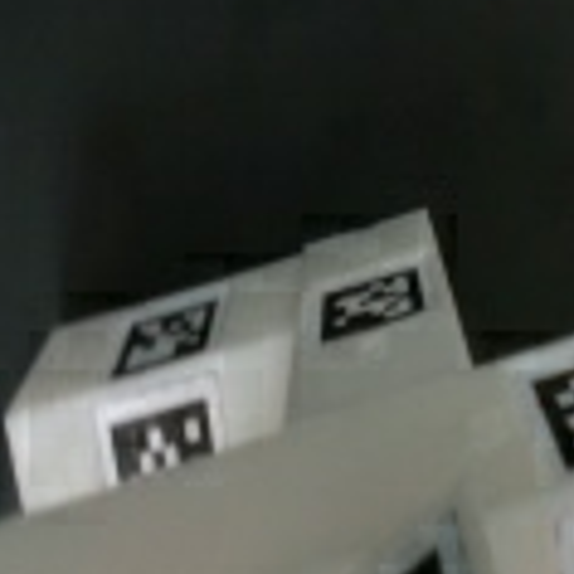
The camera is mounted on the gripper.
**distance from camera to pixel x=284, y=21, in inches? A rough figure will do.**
Around 7 inches.

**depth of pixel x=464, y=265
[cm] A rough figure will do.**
Around 19 centimeters.

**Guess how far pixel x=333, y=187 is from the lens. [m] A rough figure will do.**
Around 0.19 meters.

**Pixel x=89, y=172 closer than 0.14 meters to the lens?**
No.

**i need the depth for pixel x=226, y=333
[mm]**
Around 182 millimeters.

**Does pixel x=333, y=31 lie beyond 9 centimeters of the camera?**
Yes.

